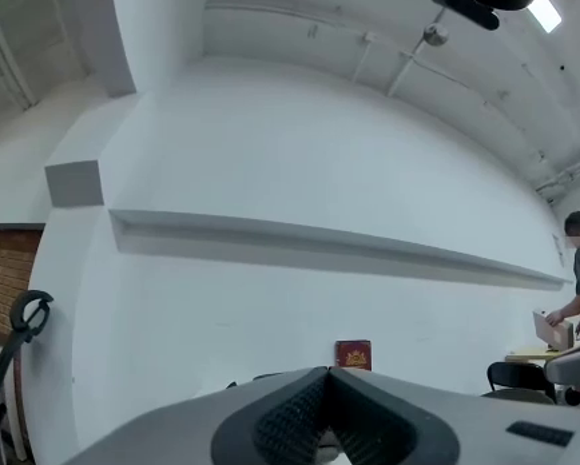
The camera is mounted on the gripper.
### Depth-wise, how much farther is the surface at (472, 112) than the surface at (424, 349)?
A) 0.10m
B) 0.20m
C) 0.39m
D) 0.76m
D) 0.76m

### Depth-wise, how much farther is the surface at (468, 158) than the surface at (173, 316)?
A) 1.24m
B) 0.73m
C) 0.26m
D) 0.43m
B) 0.73m

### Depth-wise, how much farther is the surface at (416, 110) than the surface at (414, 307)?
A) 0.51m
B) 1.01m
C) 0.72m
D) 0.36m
C) 0.72m

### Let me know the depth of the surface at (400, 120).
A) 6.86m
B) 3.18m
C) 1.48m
C) 1.48m

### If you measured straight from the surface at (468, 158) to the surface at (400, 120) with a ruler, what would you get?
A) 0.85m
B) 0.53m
A) 0.85m

